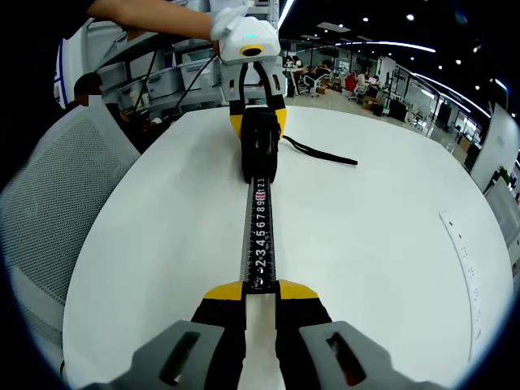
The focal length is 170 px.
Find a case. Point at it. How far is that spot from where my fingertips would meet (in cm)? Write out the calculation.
Where the fingertips would meet: at (268, 278), depth ≈ 12.5 cm
Case: at (260, 145), depth ≈ 19.6 cm
Ahead = object depth - fingertip depth = 19.6 - 12.5 = 7.1 cm
Right of the fingertips ≈ -0.7 cm
Down from the fingertips ≈ -12.6 cm
Straight-line distance = sqrt(ahead^2 + right^2 + down^2) = sqrt(7.1^2 + (-0.7)^2 + (-12.6)^2) = 14.5 cm
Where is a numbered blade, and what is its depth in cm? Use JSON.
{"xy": [260, 231], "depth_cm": 15.5}
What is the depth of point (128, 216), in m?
0.181
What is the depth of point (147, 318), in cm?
10.1
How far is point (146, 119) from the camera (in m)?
0.657
